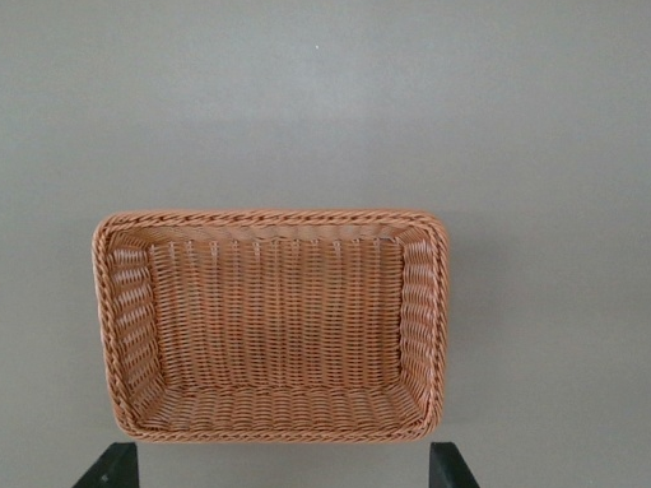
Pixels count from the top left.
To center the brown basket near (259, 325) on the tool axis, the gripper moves 5 cm to the left and 4 cm down.
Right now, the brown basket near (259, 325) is 39 cm from the gripper tips.
